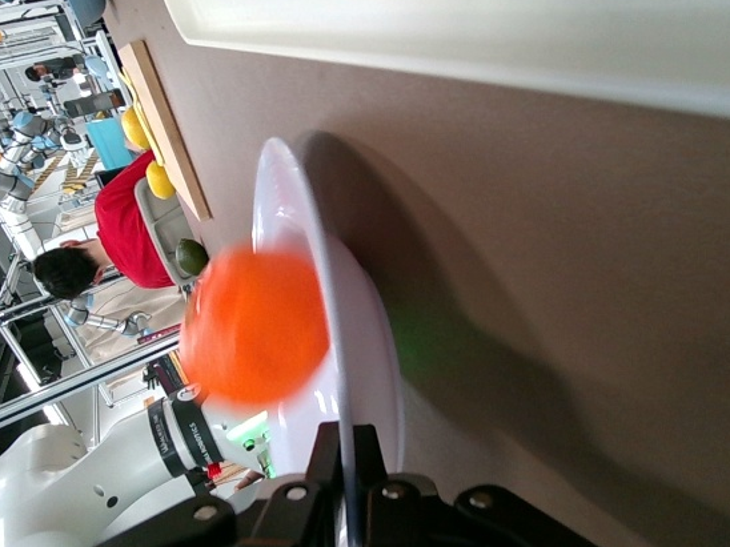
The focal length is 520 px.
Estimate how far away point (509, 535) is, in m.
0.099
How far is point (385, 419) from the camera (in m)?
0.166
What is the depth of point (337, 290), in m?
0.164
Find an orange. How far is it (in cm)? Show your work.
Position in the image: (255, 342)
Edge pixels: (244, 404), (268, 251)
Size in pixels = sqrt((268 - 244)**2 + (404 - 251)**2) = 155 px
Real size ~ 5.9 cm
Depth = focal length * real size / size in pixels = 520 * 5.9 / 155 = 19.8 cm
